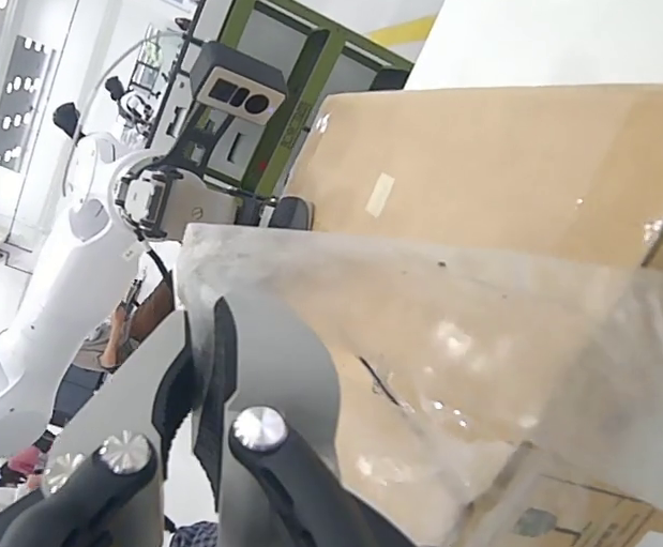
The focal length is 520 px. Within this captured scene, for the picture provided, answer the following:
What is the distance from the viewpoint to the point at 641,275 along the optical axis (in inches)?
5.42

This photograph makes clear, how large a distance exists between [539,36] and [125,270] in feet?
1.364

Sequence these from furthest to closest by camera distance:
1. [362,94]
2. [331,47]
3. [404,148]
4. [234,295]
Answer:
1. [331,47]
2. [362,94]
3. [404,148]
4. [234,295]

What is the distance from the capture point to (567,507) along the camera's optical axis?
15.9 centimetres

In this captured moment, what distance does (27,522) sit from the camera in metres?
0.062

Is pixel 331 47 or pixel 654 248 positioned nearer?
pixel 654 248

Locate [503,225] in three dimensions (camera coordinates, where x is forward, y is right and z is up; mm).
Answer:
(189, 56, 15)

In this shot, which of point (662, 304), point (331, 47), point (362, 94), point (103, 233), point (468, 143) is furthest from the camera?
point (331, 47)

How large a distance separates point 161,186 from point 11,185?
6822mm

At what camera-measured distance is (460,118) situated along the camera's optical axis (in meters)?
0.231

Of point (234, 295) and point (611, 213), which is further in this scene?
point (611, 213)

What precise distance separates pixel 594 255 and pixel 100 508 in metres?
0.140

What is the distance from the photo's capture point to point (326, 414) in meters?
0.097

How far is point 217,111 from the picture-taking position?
1.260ft

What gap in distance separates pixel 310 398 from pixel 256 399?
1.0 centimetres

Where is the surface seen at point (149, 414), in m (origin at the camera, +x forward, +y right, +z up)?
(0.089, -0.034, -0.026)

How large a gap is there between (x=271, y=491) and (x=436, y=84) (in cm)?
60.4

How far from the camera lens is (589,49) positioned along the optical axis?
1.388 ft

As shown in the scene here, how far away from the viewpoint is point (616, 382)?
14.0 cm

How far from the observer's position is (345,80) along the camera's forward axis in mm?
1884

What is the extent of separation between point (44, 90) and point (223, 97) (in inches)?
271.80

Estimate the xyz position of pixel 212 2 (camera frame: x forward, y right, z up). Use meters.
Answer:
(1.829, -0.427, 0.967)

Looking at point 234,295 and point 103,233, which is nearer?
point 234,295
